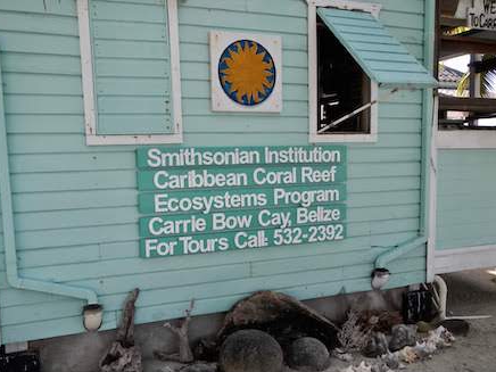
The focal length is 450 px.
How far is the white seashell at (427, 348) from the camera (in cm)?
432.8
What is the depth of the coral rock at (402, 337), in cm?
444.9
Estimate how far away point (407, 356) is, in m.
4.199
